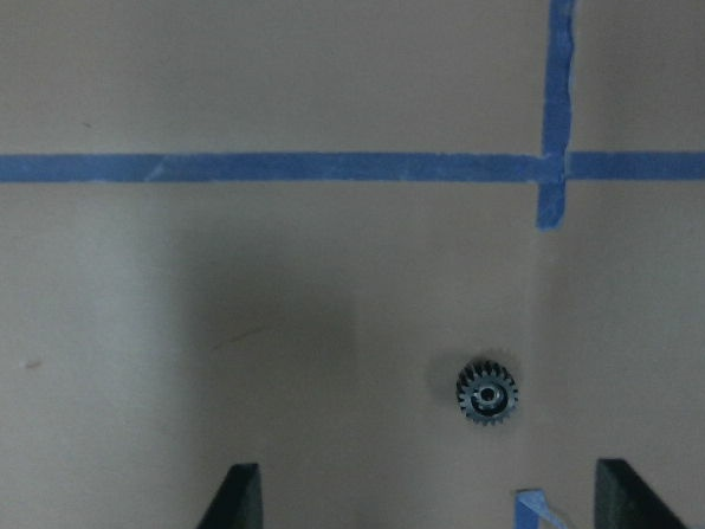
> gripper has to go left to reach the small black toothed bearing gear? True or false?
false
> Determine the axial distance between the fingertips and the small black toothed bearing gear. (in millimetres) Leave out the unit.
44
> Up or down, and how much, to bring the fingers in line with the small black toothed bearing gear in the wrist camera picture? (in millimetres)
up by 10
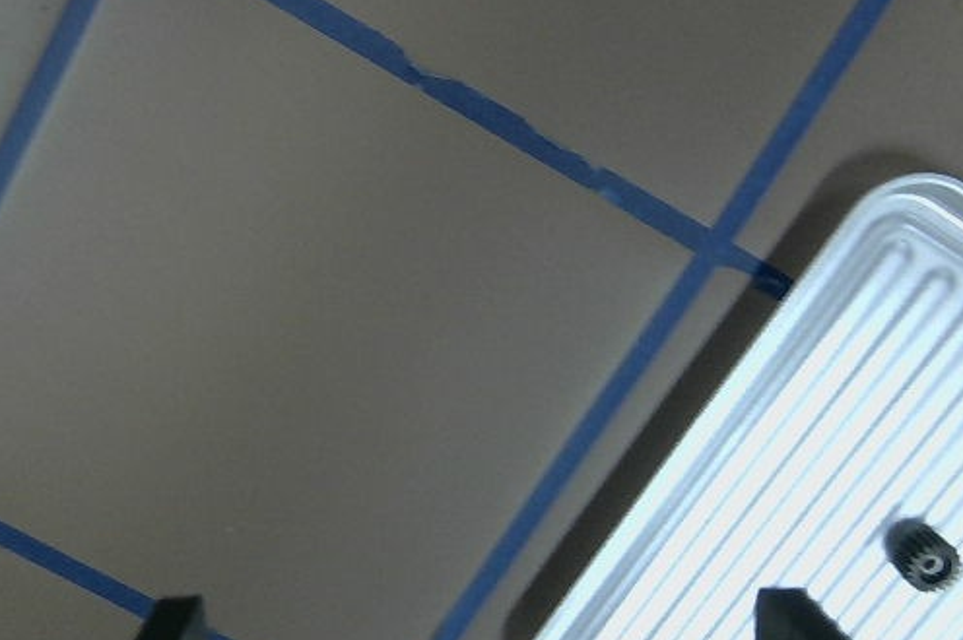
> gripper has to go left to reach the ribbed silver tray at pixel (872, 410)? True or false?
false
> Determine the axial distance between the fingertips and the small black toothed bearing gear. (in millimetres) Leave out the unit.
187
